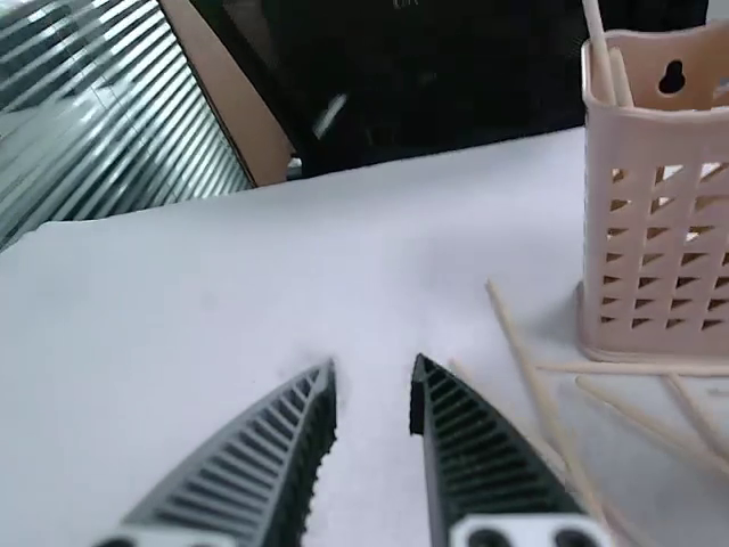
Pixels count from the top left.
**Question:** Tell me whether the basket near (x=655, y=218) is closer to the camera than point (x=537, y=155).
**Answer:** Yes

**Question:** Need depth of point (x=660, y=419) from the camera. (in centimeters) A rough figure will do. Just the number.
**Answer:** 26

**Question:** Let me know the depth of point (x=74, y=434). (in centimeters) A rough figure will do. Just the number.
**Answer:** 35

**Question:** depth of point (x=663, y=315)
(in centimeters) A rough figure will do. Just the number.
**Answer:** 26

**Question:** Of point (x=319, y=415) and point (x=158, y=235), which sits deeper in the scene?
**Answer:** point (x=158, y=235)

